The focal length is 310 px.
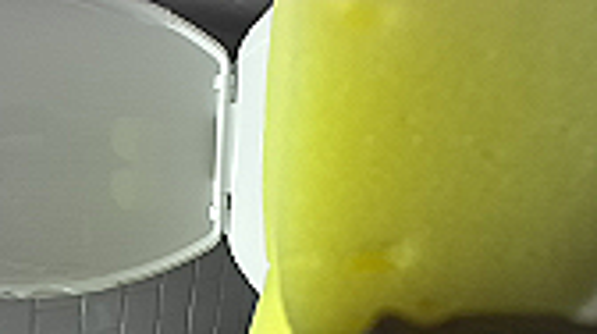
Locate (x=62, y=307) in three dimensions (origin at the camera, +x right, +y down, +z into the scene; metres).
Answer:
(-0.471, 0.285, 0.636)

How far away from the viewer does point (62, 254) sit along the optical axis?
0.370 m

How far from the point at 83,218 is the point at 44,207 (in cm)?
4.2

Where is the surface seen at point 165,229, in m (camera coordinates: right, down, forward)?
(-0.172, 0.082, 0.428)

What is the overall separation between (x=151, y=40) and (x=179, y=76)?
0.184ft

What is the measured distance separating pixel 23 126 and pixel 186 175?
19.0 centimetres

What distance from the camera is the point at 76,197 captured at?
0.379 meters

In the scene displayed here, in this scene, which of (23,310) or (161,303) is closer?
(23,310)

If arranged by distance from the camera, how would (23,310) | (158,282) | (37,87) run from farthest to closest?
1. (158,282)
2. (23,310)
3. (37,87)

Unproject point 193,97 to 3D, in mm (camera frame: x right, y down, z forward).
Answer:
(-137, -103, 442)

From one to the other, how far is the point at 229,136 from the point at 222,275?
1.789ft

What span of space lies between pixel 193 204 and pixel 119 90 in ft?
0.588

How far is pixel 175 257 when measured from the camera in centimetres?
42.9

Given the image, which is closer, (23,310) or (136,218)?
(136,218)

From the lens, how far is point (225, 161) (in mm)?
441

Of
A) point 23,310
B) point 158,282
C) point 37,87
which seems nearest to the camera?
point 37,87

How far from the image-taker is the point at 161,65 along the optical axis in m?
0.423

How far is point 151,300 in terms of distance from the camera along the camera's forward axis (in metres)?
0.748

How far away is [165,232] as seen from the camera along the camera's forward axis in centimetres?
42.8

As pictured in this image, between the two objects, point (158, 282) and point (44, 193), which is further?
point (158, 282)

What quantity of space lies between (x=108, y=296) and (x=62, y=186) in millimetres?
429

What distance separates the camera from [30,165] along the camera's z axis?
0.354 metres

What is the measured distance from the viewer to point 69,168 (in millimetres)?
374
